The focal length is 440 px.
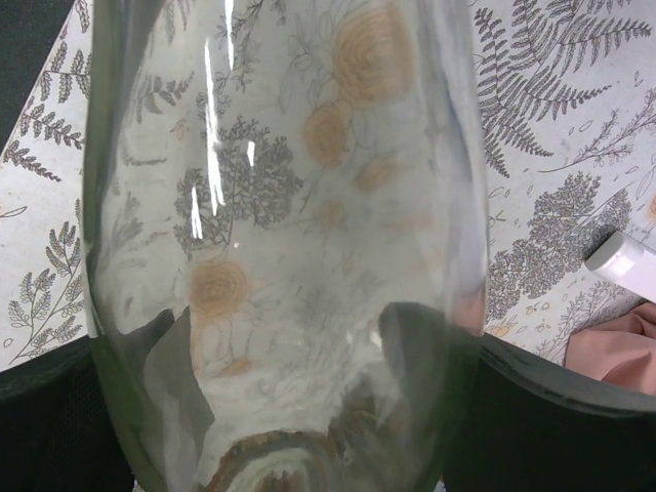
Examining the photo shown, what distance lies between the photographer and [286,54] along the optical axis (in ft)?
0.594

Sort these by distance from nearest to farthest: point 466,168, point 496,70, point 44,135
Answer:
point 44,135 → point 496,70 → point 466,168

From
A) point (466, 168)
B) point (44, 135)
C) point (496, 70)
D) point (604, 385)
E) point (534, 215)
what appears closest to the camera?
point (604, 385)

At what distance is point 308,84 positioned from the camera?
190 millimetres

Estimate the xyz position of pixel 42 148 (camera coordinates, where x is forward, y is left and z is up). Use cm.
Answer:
(16.9, 11.5, 4.0)

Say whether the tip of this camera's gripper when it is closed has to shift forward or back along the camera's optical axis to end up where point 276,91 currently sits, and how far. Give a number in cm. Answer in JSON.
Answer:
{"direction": "forward", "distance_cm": 3.8}

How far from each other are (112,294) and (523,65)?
0.230 meters

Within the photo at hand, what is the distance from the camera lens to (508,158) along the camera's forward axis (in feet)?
0.834

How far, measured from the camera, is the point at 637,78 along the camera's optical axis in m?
0.254

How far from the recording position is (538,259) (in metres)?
0.309

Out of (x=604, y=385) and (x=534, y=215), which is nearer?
(x=604, y=385)

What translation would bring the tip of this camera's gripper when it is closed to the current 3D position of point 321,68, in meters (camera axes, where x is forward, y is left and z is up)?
(0.040, -0.010, 0.096)

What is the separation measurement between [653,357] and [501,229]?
15.7 centimetres

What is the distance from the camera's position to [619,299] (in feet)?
1.212

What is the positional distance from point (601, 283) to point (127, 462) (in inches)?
14.04

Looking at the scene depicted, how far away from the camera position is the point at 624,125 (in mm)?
270

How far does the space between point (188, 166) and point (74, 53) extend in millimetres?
59

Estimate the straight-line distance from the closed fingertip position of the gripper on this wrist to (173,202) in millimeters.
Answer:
82

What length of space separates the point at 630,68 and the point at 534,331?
19.3cm

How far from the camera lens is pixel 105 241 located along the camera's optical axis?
19.3 centimetres

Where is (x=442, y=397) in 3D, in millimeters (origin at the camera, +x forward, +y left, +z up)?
(108, -27, -36)

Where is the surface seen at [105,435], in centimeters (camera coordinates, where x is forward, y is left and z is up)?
(8.5, 4.5, -3.8)

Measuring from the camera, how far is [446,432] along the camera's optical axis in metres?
0.105

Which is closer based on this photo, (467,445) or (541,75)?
(467,445)

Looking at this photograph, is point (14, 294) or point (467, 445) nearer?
point (467, 445)

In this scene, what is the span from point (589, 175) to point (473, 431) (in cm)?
24.5

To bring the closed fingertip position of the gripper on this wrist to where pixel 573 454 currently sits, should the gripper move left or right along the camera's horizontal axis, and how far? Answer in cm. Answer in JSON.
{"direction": "right", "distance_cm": 4.5}
